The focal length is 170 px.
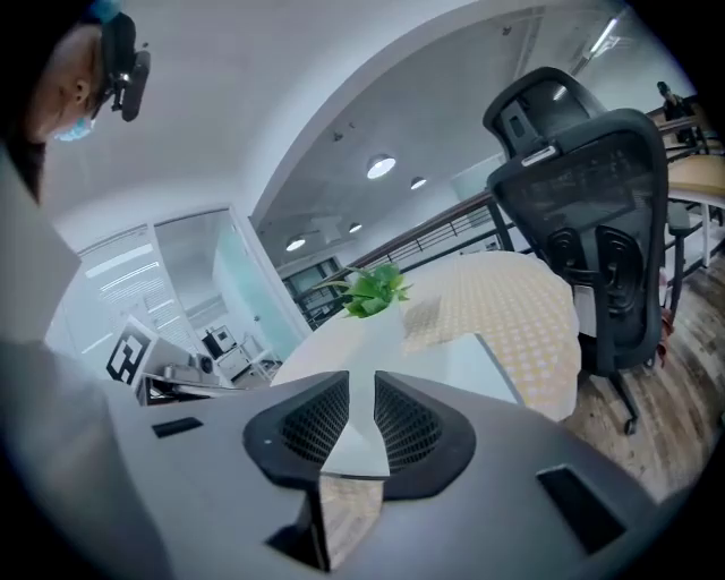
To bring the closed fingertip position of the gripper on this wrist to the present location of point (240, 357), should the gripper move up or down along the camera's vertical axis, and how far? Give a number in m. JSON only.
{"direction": "down", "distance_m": 1.570}

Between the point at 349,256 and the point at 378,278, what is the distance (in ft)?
18.425

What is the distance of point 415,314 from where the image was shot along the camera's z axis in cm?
48.8

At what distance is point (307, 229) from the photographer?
15.352 feet

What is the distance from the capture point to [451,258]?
80.5 centimetres

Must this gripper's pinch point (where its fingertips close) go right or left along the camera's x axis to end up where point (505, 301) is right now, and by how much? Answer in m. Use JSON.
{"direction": "right", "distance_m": 0.311}

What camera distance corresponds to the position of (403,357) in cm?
33.5

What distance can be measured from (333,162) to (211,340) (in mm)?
4130

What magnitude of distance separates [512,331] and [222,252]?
10.442ft

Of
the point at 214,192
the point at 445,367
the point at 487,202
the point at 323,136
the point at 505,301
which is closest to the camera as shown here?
the point at 445,367

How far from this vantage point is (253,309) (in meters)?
2.339

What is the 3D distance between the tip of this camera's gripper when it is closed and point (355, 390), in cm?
24.7

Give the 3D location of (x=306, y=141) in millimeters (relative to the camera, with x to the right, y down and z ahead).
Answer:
(-487, -1316, 1197)

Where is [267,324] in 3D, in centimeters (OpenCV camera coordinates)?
(-133.9, 50.9, 224.8)

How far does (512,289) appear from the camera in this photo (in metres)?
0.314

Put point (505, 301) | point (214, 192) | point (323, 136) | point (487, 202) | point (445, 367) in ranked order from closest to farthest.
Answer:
point (445, 367) < point (505, 301) < point (487, 202) < point (214, 192) < point (323, 136)

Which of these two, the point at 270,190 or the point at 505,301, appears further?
the point at 270,190

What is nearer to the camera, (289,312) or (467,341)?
(467,341)

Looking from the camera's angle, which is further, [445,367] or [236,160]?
[236,160]

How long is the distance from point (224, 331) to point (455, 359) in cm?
390.2

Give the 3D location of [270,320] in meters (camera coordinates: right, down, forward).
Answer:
(-1.232, 0.418, 2.132)

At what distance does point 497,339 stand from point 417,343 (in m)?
0.163

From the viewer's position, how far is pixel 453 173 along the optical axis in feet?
13.722

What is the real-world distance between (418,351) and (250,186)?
2367 millimetres

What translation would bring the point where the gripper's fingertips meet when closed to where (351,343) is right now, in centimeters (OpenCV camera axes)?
(-2.4, 12.2, 42.3)

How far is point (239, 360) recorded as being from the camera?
3365 mm

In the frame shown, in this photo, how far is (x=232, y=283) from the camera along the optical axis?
2.481 metres
